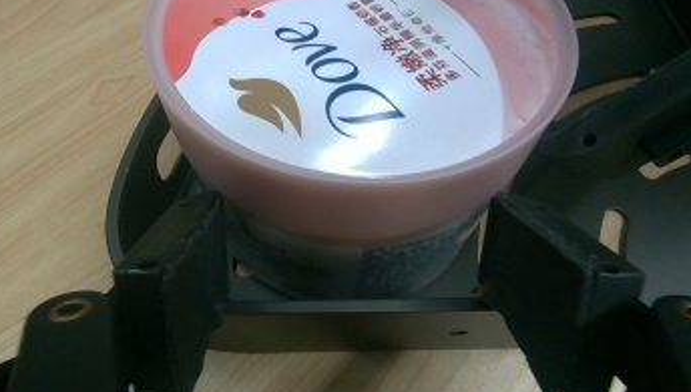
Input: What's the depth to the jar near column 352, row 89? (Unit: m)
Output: 0.089
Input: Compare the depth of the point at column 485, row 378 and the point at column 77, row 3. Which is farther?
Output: point at column 77, row 3
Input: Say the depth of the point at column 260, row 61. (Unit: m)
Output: 0.092
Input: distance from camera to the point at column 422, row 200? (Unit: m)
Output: 0.083
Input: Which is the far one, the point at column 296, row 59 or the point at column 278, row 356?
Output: point at column 278, row 356
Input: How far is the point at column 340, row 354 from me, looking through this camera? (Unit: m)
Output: 0.131
